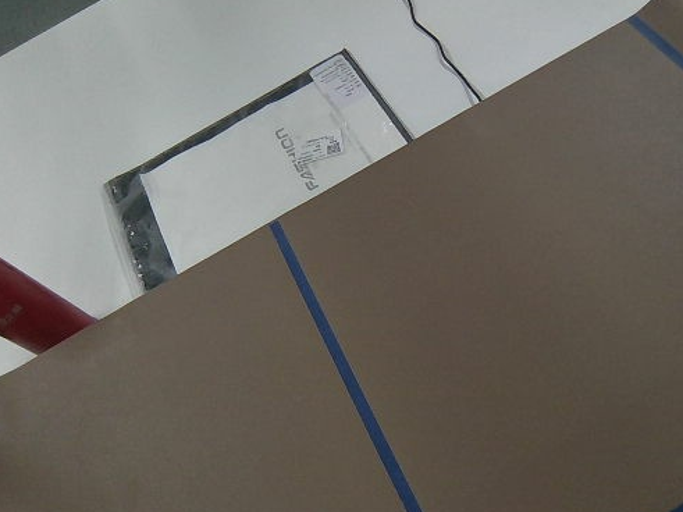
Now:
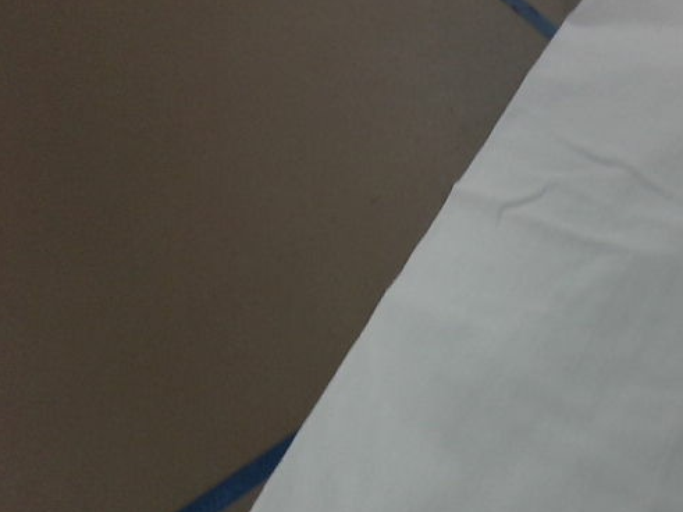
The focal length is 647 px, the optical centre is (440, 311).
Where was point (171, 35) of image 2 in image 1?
[570, 208]
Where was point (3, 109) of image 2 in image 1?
[469, 262]
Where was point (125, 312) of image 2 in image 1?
[578, 412]
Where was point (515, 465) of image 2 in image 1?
out of view
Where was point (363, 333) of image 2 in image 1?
out of view
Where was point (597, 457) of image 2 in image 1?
out of view
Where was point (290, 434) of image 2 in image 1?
out of view
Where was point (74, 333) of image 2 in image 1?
[549, 423]
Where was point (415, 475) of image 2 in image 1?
out of view
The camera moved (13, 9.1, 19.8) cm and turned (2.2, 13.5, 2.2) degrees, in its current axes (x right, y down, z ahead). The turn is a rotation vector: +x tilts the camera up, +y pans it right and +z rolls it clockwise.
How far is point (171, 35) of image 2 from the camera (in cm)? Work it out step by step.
In image 1: (570, 208)
Lens distortion: small
With the camera's turn undone = (570, 208) rotated by (-2.2, -13.5, -2.2) degrees = (412, 233)
Parallax in x = 412 - 171 = 241 px
Pixels from centre = 412 - 440 = -28 px
Depth = (focal length * move right - pixels from centre * move ahead) / parallax = (647 * 13 - (-28) * 19.8) / 241 = (8411 - (-554.4)) / 241 = 8965.4 / 241 = 37.2 cm
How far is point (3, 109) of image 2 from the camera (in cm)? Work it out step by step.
In image 1: (469, 262)
Lens distortion: small
With the camera's turn undone = (469, 262) rotated by (-2.2, -13.5, -2.2) degrees = (314, 288)
Parallax in x = 314 - 3 = 311 px
Pixels from centre = 314 - 440 = -126 px
Depth = (focal length * move right - pixels from centre * move ahead) / parallax = (647 * 13 - (-126) * 19.8) / 311 = (8411 - (-2494.8)) / 311 = 10905.8 / 311 = 35.1 cm
